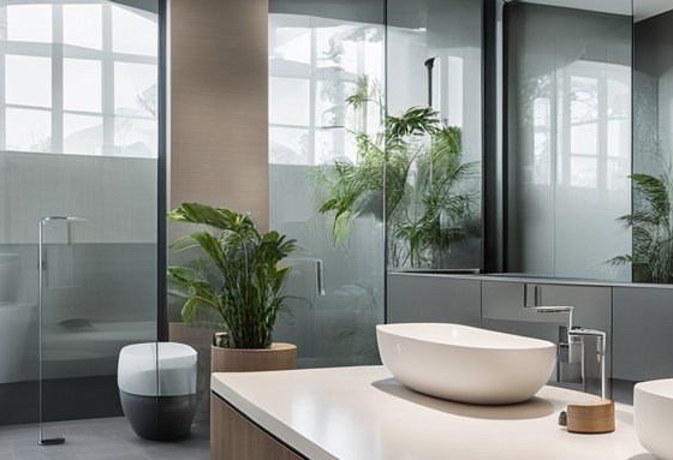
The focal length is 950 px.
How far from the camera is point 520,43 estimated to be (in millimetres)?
3219

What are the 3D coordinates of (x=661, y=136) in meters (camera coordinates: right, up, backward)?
(1.66, 0.49, -4.70)

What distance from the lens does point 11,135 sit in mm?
5452

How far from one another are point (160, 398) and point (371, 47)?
7.46 ft

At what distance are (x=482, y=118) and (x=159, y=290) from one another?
2.71m

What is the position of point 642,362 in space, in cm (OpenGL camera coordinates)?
(107, -46, -319)

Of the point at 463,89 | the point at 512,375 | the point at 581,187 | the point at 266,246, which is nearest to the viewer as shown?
the point at 512,375

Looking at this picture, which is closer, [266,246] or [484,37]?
[484,37]

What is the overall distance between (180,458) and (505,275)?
255cm

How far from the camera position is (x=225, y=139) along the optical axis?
18.9 feet

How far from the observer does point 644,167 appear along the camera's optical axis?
13.2ft

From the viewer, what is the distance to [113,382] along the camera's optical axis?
18.0 feet

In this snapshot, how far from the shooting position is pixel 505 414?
201cm

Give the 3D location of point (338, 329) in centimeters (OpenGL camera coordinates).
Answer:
(2, -57, -545)

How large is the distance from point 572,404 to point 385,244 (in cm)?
271

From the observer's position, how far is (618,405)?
7.21ft

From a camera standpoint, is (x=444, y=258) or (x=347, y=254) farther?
(x=347, y=254)

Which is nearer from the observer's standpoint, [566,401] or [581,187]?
[566,401]

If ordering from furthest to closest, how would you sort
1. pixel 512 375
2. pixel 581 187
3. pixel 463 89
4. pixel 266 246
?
pixel 266 246, pixel 463 89, pixel 581 187, pixel 512 375

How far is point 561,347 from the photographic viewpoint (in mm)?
2029

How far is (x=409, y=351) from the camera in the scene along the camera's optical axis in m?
2.28

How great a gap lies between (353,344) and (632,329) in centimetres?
245

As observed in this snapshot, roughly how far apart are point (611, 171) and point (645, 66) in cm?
199
